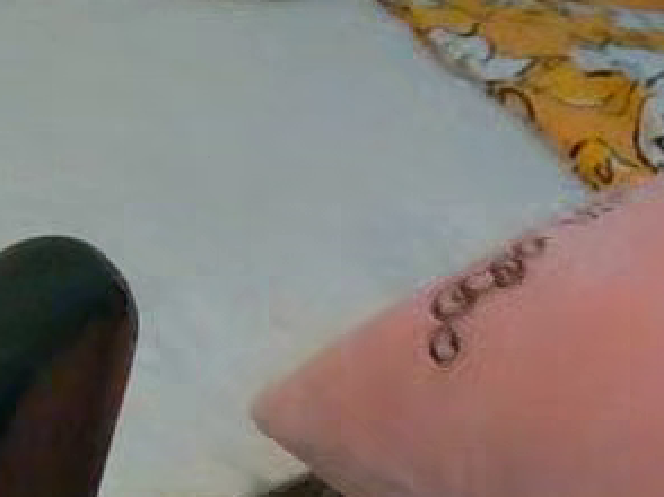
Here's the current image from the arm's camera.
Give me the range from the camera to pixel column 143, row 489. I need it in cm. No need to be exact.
About 35 centimetres.
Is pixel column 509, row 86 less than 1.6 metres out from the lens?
Yep.
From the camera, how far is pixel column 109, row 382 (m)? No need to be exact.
About 0.09 metres.
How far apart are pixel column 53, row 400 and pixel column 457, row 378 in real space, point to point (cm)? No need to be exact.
About 21 centimetres.
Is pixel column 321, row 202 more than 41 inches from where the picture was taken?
Nope.
